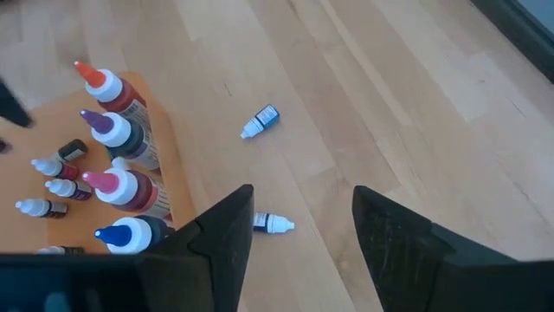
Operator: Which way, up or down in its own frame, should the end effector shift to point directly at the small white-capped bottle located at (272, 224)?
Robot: down
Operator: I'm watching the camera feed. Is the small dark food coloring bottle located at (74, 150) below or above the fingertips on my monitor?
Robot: above
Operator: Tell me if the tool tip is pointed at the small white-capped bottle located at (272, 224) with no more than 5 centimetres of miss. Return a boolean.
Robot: false
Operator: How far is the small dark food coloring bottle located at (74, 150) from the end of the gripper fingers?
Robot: 320 millimetres
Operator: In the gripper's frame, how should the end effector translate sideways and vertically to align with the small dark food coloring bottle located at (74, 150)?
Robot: 243 millimetres left / 50 millimetres down
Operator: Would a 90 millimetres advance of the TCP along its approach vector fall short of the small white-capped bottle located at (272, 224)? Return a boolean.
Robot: true
